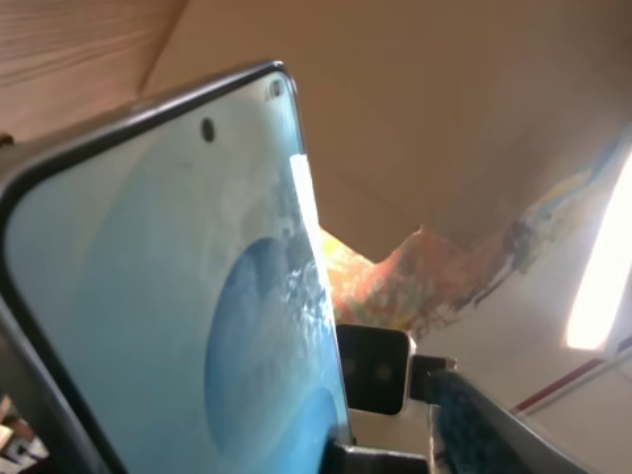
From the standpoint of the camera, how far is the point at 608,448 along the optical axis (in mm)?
2571

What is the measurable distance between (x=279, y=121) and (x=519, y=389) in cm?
330.1

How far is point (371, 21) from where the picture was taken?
0.732 m

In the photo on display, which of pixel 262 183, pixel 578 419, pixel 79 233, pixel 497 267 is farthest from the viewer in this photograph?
pixel 497 267

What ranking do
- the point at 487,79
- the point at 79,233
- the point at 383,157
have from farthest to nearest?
the point at 383,157
the point at 487,79
the point at 79,233

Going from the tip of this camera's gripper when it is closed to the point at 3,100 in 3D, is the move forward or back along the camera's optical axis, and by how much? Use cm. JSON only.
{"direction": "forward", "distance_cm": 36.9}

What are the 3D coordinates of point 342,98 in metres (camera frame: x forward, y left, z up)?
(0.809, -0.052, 0.263)

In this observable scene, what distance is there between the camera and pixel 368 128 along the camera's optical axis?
0.836 meters

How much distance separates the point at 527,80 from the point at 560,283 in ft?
7.961

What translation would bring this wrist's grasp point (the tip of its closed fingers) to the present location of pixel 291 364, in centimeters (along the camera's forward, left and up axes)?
(-0.6, 0.5, 0.7)

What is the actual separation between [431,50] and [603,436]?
286.0 cm

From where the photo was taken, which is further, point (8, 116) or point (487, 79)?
point (487, 79)

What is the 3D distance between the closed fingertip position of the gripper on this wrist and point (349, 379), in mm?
127

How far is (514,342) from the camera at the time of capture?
2.935 meters

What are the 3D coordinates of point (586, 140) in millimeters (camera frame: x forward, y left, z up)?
(798, -514, 184)

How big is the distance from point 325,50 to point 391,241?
43.5 cm

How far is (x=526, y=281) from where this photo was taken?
292.5 centimetres

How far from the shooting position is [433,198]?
90.4 cm

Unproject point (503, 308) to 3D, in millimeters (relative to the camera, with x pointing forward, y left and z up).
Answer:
(3019, -1340, -513)

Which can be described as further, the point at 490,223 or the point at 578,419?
the point at 578,419

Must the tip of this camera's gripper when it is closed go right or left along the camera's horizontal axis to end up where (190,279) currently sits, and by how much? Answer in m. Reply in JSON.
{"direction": "left", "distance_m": 0.018}

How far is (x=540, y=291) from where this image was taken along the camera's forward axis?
2853 mm

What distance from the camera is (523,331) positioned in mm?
2900

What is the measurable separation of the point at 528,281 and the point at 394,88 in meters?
2.574

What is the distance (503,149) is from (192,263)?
0.874 m

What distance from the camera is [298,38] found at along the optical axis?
0.762 metres

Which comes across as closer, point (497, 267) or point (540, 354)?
point (540, 354)
